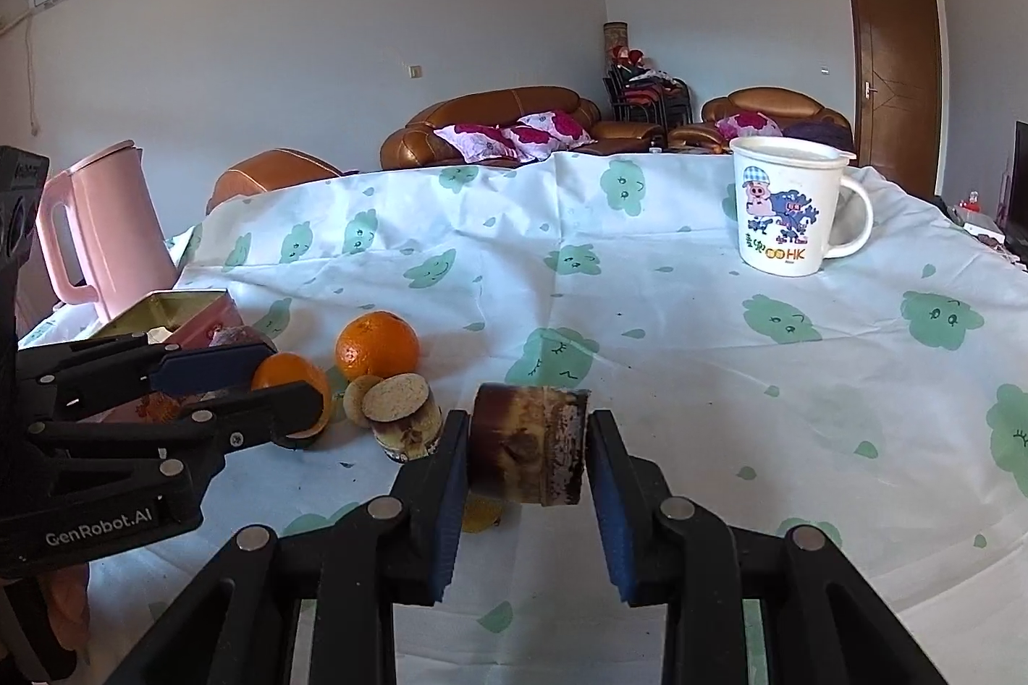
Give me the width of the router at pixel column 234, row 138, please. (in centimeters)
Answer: I can't tell, because I don't see any router.
Can the hand, opened 4.3 centimetres, get around the similar brown cylindrical chunk at pixel column 528, row 444?
Answer: Yes.
